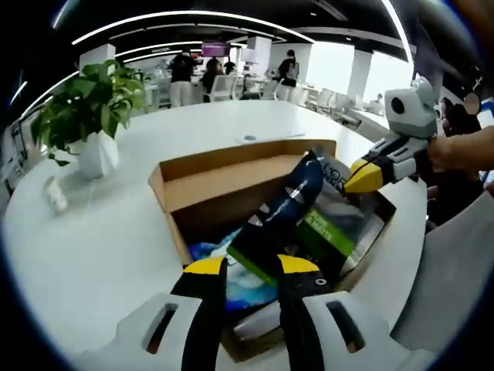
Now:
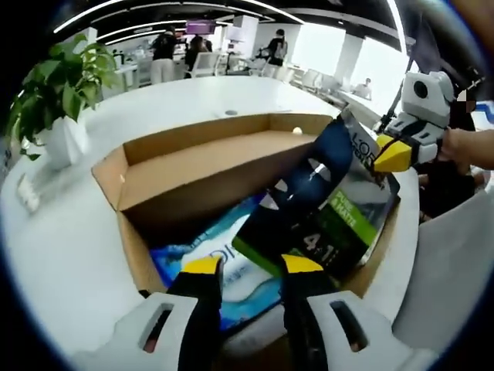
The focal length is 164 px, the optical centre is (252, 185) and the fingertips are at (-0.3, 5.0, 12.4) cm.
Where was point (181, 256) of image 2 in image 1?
[210, 251]
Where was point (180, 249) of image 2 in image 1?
[210, 246]
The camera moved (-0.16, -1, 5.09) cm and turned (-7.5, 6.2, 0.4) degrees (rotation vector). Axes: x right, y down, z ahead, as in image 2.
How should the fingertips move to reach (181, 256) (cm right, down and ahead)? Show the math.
Same point in image 1: (210, 251)
Lens distortion: too large to triangulate
Depth ≈ 13.6 cm
Right of the camera ≈ -6.9 cm
Down from the camera ≈ 6.8 cm
From the fingertips = (right, down, depth) - fingertips = (-6.9, 6.8, 13.6) - (-0.3, 5.0, 12.4) = (-6.6, 1.8, 1.2) cm
Between the fingers? no
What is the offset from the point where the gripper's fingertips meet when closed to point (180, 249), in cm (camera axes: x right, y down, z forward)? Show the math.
Same point in image 1: (210, 246)
Lens distortion: noticeable, but triangulation still works here
With the camera's turn undone = (210, 246) rotated by (7.5, -6.2, -0.4) degrees = (193, 224)
Parallax in y = 224 - 249 = -25 px
Pixels from centre = 224 - 185 = 39 px
Depth = (focal length * move down - pixels from centre * move ahead) / parallax = (164 * (-1) - 39 * 5.09) / (-25) = (-164 - 198.51) / (-25) = -362.51 / (-25) = 14.5 cm
Right of the camera ≈ -7.3 cm
Down from the camera ≈ 6.5 cm
From the fingertips = (right, down, depth) - fingertips = (-7.3, 6.5, 14.5) - (-0.3, 5.0, 12.4) = (-7.0, 1.5, 2.1) cm
Between the fingers? no
